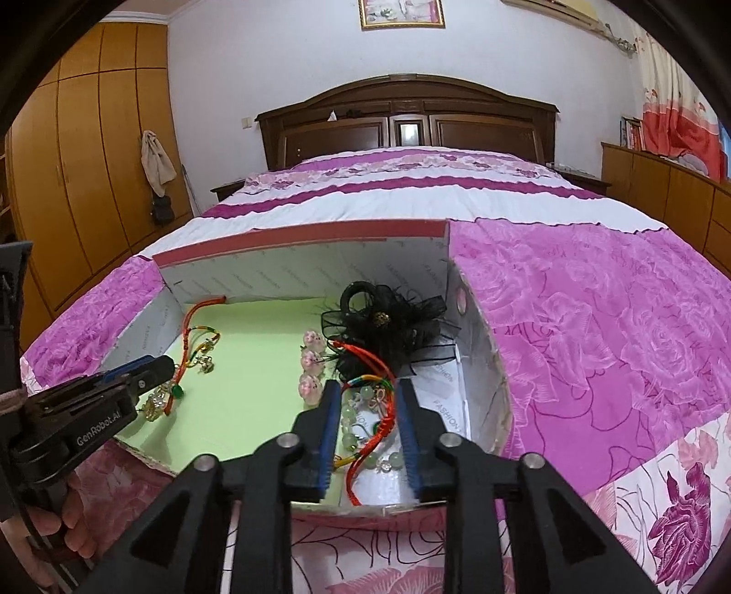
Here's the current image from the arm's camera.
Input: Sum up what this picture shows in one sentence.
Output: A gripper is held over an open box of bracelets and a black hair accessory, sitting on a bed with a pink and white floral cover.
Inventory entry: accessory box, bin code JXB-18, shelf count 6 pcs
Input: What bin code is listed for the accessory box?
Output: JXB-18
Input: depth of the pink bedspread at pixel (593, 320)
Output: It's 18.1 centimeters away.
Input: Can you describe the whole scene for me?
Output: It's a bedroom with a dark wooden headboard, wooden wardrobes on the left and low cabinets by a red and white curtain on the right. An open box on the pink floral bedspread holds corded bracelets, beads and a frilly black hair tie. Black gripper jaws reach in from the bottom, and a hand and a second device marked GenRobot.AI show at the left edge.
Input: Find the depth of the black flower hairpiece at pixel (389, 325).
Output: Roughly 16.0 centimeters from the viewpoint.
